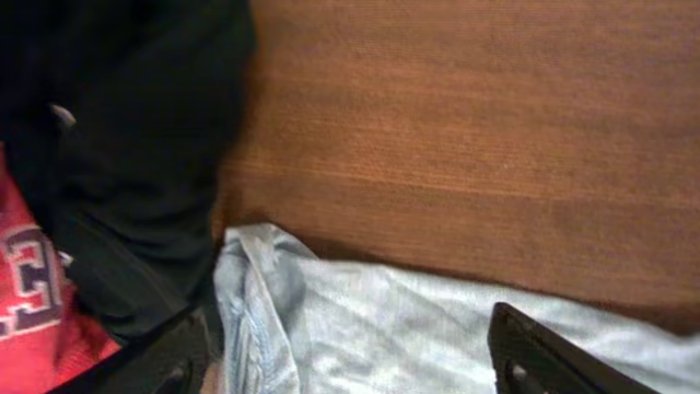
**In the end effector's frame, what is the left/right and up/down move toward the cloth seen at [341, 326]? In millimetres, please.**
4 millimetres left / 64 millimetres down.

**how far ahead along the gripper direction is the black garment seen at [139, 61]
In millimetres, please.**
106 millimetres.

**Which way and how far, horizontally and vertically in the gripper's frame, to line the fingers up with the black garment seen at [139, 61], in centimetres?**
9.9 centimetres left / 5.7 centimetres up.

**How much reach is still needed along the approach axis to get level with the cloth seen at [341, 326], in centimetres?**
6.1 centimetres.

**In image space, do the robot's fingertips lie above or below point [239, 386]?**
Above.

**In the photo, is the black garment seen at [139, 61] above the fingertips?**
Yes.

